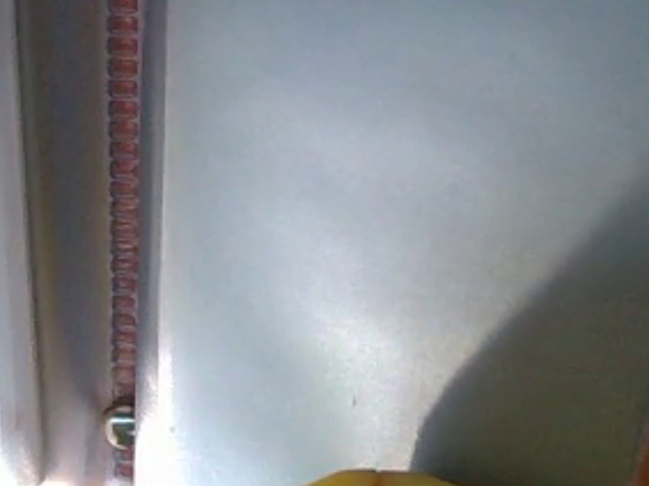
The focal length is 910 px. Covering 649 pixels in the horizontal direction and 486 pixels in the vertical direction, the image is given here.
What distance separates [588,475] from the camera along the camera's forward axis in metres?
0.079

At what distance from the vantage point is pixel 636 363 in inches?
2.86

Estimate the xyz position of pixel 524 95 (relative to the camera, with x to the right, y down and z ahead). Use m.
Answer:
(0.016, -0.012, 0.071)

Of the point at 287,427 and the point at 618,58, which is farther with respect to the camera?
the point at 287,427

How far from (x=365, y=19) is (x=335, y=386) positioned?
3.7cm

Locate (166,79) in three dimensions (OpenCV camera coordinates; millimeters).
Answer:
(-16, -17, 94)

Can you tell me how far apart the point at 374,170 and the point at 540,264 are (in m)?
0.017

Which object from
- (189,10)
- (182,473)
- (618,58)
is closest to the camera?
(618,58)

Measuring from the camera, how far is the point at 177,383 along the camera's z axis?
0.345ft

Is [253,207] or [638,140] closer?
[638,140]

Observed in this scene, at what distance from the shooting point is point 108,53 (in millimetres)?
101

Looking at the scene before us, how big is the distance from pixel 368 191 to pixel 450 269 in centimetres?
1.0

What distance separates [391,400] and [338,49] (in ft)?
0.111

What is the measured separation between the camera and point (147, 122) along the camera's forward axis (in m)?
0.099

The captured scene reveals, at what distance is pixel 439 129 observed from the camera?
0.076m

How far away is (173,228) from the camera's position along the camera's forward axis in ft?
0.325

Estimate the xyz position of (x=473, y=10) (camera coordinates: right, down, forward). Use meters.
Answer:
(0.012, -0.019, 0.071)

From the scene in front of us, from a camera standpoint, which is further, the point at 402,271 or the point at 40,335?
the point at 40,335

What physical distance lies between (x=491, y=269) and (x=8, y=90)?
0.056m

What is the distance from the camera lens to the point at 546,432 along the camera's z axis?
0.080m

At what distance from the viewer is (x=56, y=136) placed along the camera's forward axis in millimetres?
101

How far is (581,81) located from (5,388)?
0.077 metres

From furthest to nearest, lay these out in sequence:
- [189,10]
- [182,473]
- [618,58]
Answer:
[182,473]
[189,10]
[618,58]
